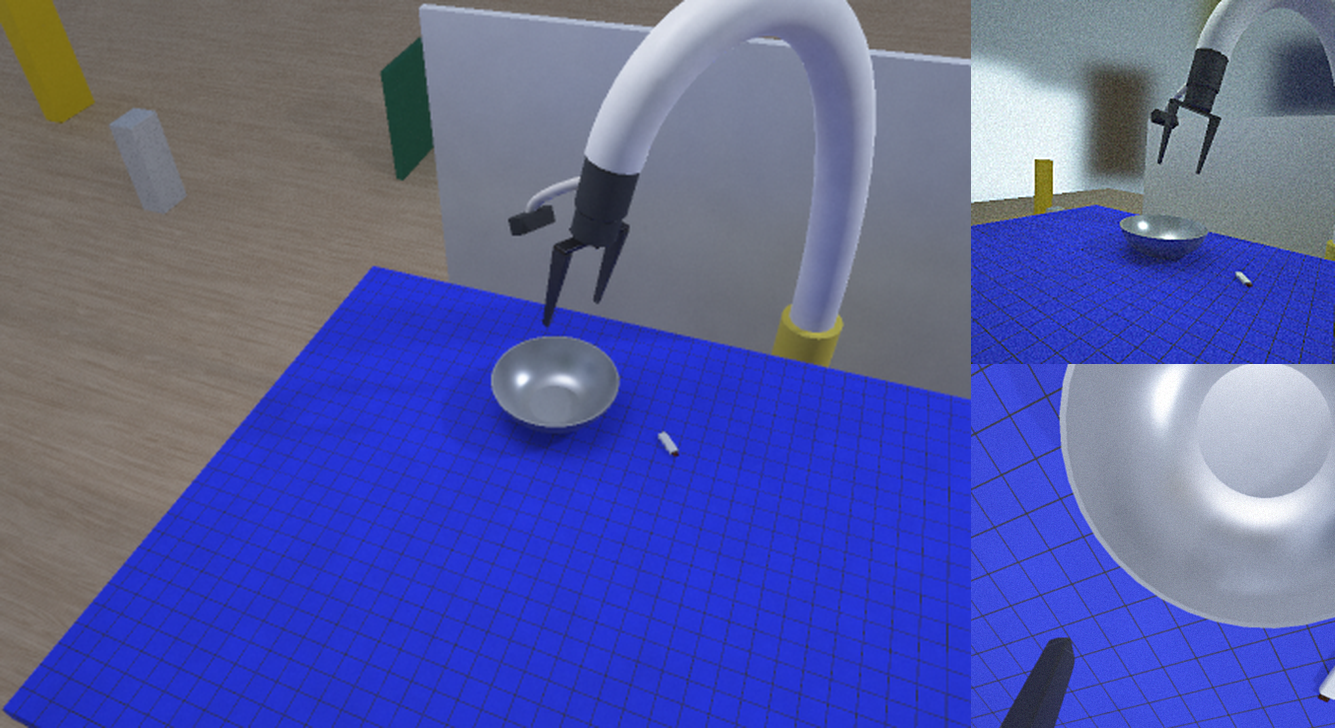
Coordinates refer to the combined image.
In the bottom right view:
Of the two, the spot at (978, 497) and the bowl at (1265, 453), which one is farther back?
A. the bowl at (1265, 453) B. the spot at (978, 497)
B
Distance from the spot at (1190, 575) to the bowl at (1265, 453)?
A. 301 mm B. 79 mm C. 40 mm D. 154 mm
B
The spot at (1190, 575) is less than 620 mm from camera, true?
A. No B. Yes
B
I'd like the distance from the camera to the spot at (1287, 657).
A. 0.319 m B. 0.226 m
A
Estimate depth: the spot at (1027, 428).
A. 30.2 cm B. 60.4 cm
A
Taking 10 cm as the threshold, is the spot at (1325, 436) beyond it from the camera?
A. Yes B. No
A
